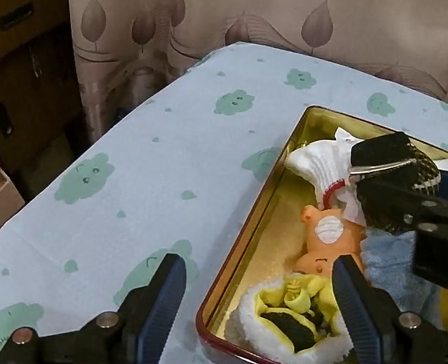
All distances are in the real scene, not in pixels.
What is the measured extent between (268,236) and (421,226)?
0.146m

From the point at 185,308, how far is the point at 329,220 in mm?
110

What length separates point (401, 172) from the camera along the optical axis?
0.539 ft

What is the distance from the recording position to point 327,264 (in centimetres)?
16.5

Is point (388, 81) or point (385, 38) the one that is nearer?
point (385, 38)

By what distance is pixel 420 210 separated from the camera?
0.376 feet

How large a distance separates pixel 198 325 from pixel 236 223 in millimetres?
111

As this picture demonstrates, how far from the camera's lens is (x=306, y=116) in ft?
0.897

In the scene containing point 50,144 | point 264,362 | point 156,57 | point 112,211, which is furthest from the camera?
point 50,144

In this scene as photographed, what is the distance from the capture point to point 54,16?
22.07 inches

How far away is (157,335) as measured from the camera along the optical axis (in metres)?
0.083

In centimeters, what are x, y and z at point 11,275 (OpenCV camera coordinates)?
(-17.1, 7.3, 19.3)

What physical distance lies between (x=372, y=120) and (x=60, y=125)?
0.760 m

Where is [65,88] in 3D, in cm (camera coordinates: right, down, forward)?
(-42.4, -23.9, 70.8)

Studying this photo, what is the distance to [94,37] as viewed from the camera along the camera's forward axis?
0.500 meters

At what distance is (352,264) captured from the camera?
103 mm

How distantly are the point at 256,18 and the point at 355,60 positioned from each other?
189 mm

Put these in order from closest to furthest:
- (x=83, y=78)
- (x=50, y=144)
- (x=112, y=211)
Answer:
(x=112, y=211)
(x=83, y=78)
(x=50, y=144)

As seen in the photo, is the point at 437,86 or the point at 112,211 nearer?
the point at 112,211

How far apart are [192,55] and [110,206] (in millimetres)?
410

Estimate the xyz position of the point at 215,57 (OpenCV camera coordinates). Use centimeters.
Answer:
(-1.7, -19.7, 46.3)

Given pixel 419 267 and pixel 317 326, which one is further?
pixel 317 326

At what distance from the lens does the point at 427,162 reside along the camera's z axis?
0.534 feet
